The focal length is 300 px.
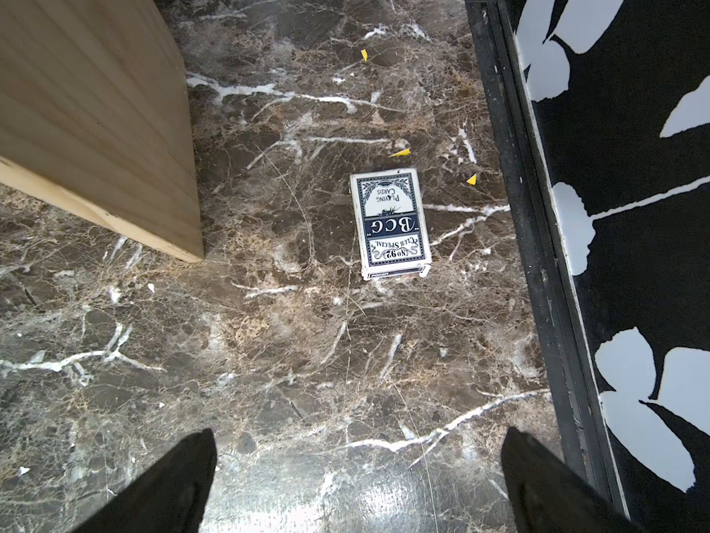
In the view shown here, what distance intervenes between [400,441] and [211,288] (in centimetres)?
21.8

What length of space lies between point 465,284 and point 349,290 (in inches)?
4.63

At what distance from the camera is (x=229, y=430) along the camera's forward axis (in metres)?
0.258

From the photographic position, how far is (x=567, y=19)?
337 mm

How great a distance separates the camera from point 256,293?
280 millimetres

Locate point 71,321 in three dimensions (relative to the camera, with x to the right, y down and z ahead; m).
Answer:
(-0.250, 0.046, 0.262)

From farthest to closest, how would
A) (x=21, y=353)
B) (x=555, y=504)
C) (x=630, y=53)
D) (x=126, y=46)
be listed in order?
(x=630, y=53) > (x=21, y=353) > (x=126, y=46) > (x=555, y=504)

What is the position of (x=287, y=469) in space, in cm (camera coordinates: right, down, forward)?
(-5.9, 16.5, 25.7)

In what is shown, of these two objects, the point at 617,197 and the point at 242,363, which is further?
the point at 617,197

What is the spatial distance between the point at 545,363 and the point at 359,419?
0.192m

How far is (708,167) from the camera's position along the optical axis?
0.237 metres

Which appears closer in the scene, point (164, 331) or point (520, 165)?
point (164, 331)

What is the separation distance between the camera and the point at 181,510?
0.258ft

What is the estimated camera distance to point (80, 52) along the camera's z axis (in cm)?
15.5

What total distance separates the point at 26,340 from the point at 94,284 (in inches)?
2.63

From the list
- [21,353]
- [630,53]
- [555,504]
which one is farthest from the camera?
[630,53]

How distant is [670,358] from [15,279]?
0.594 meters

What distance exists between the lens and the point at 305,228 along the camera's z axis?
294mm

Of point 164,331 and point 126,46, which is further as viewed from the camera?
point 164,331

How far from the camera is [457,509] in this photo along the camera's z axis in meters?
0.265

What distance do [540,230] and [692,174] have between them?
12.0 centimetres

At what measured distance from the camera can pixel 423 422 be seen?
0.901 ft

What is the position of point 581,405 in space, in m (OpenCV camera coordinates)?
(0.238, 0.136, 0.311)
